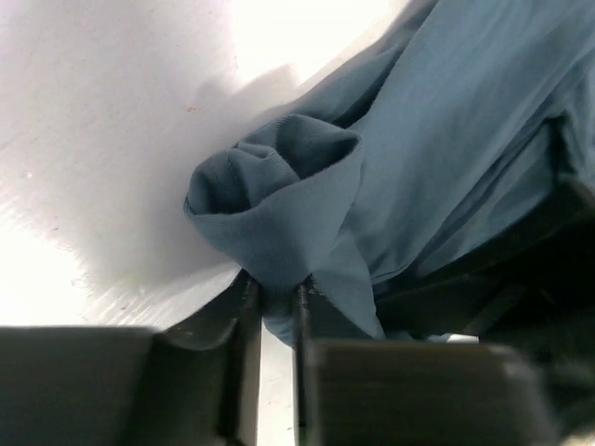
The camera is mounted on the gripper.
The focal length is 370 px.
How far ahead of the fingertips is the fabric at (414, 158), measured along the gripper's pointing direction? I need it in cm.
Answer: 5.2 cm
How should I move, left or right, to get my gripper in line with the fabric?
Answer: Right
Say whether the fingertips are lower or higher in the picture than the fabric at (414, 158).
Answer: Lower
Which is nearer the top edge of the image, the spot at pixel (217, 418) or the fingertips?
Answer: The fingertips
